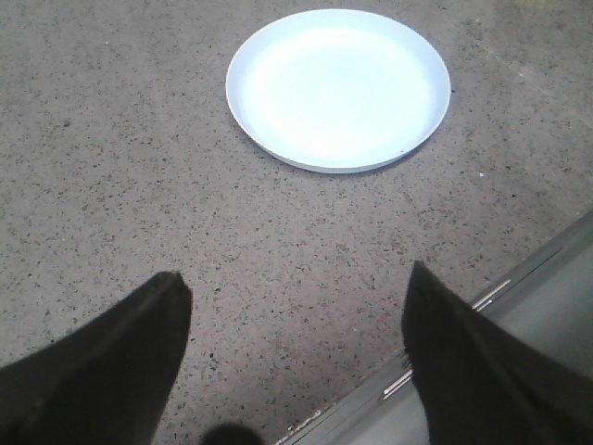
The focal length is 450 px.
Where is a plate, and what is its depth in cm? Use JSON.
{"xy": [338, 90], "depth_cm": 38.8}
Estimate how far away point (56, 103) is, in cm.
39.4
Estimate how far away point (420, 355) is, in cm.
10.6
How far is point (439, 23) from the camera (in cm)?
43.3
